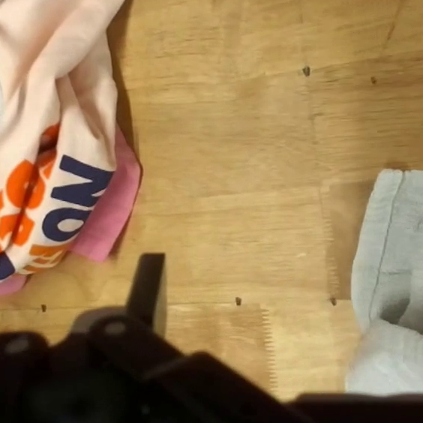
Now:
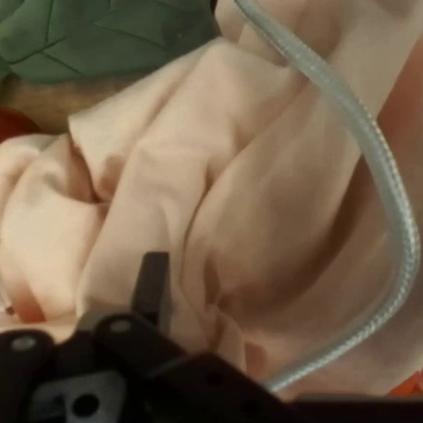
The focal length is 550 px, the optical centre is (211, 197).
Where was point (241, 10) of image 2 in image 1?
out of view
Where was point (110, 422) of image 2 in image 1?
on the gripper
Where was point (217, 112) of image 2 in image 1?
out of view
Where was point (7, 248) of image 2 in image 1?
out of view
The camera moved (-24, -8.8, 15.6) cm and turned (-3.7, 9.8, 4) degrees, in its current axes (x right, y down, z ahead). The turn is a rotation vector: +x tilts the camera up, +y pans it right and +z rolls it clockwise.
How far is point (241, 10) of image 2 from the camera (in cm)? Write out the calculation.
Match in image 1: out of view, so can't triangulate
Estimated depth ≈ 19.2 cm
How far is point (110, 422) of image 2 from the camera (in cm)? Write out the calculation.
Match in image 1: it moves with the camera, so can't triangulate
Estimated depth ≈ 11.6 cm
